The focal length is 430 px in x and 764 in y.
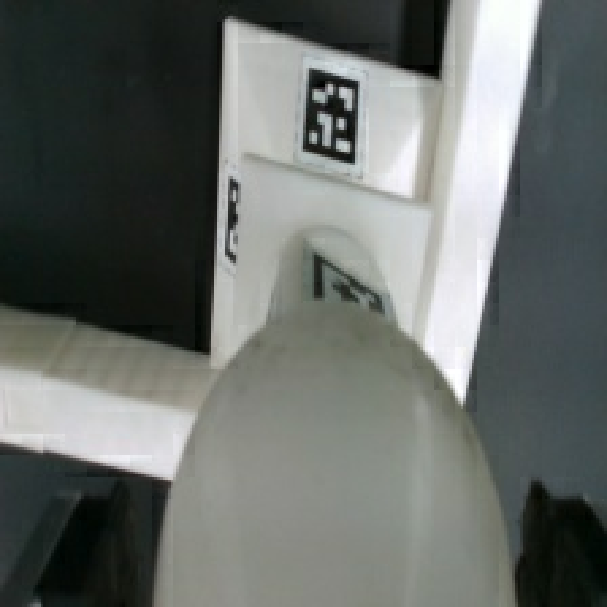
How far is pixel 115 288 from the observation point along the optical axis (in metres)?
0.20

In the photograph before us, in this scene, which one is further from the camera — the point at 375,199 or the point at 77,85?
the point at 77,85

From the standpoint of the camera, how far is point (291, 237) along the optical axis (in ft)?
0.42

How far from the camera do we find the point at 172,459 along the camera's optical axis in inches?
7.14

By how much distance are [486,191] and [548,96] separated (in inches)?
1.94

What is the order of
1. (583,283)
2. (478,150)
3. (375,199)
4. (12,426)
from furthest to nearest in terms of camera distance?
1. (583,283)
2. (12,426)
3. (478,150)
4. (375,199)

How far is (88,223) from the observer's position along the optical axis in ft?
0.63

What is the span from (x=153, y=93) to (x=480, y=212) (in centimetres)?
13.4

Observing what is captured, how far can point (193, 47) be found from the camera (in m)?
0.18

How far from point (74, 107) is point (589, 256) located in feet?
0.76

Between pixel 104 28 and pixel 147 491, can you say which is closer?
pixel 104 28

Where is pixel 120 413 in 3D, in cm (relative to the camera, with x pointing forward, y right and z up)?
(17.7, -7.7, -2.7)

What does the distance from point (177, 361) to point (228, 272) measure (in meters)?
0.04

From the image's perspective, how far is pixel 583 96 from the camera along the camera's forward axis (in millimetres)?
183

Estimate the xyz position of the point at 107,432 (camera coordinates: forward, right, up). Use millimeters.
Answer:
(179, -84, -31)

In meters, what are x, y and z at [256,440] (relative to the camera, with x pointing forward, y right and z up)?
(0.071, -0.009, -0.013)

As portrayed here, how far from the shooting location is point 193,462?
0.07 meters

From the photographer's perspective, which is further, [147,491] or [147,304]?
[147,491]

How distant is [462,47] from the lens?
6.10 inches

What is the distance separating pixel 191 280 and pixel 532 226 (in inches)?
6.13

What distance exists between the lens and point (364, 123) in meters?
0.17

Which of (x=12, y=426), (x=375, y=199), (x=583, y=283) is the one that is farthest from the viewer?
(x=583, y=283)

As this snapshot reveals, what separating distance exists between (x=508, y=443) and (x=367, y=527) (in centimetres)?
17.8
